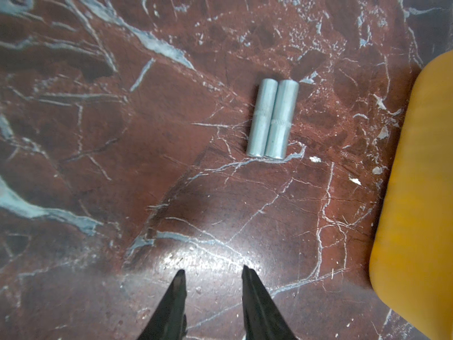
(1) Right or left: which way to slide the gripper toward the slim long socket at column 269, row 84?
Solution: I'd say right.
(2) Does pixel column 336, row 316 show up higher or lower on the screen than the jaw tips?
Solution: In the photo, pixel column 336, row 316 appears lower than the jaw tips.
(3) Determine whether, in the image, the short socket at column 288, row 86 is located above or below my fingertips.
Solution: In the image, the short socket at column 288, row 86 is above the fingertips.
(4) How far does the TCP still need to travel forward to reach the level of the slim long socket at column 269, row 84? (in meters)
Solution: 0.068 meters or so.
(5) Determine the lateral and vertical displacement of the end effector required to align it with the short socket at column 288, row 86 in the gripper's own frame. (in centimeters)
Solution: Move the gripper 4.7 centimeters right and 7.7 centimeters up.
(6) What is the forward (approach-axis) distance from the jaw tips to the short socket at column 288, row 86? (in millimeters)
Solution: Close to 69 millimeters.
